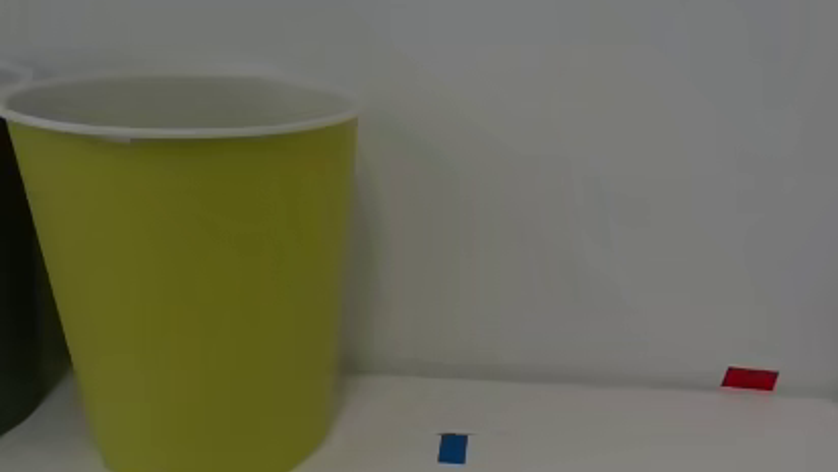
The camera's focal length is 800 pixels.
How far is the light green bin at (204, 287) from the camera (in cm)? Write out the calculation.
Real size ≈ 16.6 cm
Opposite edges: (52, 286), (343, 281)
Apparent size = sqrt((343 - 52)^2 + (286 - 281)^2) = 291 px
Distance = focal length * real size / apparent size = 800 * 16.6 / 291 = 45.6 cm
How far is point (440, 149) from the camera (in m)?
0.576
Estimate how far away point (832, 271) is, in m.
0.614
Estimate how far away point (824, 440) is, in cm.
60.2
